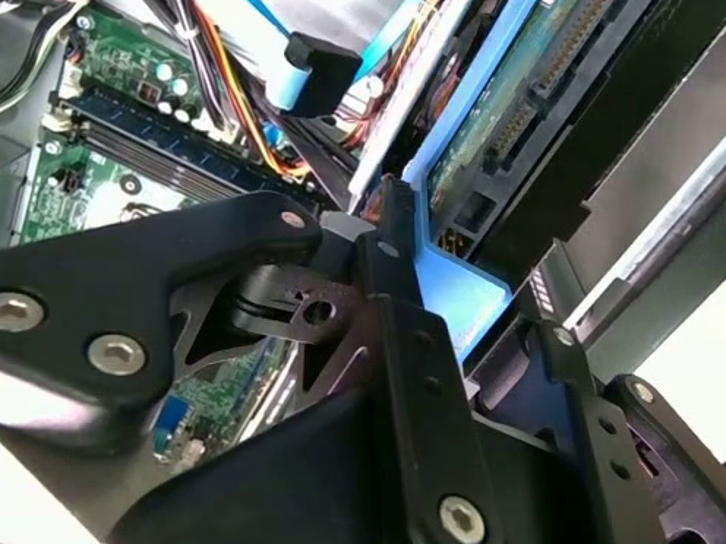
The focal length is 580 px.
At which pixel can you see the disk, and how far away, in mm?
(549, 94), 126 mm

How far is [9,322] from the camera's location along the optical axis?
0.07 m

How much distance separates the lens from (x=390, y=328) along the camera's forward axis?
8.7cm

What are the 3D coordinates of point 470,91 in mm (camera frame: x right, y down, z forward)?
(27, -45, 143)

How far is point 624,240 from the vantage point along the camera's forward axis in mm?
212

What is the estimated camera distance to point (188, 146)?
30.1cm

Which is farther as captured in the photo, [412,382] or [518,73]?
[518,73]

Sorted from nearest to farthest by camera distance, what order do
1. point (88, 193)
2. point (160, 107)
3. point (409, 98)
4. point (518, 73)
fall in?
point (518, 73)
point (409, 98)
point (160, 107)
point (88, 193)

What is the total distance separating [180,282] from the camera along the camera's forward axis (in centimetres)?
8.4

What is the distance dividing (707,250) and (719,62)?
0.08m

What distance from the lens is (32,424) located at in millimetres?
64

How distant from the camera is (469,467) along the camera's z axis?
69 mm

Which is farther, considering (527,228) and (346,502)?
(527,228)

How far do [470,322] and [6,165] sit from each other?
0.973ft

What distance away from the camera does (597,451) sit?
0.08 metres

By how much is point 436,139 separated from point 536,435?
0.278 ft

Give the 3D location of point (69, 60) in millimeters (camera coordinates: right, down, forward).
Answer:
(-146, -105, 297)

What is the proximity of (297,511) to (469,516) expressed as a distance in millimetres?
19
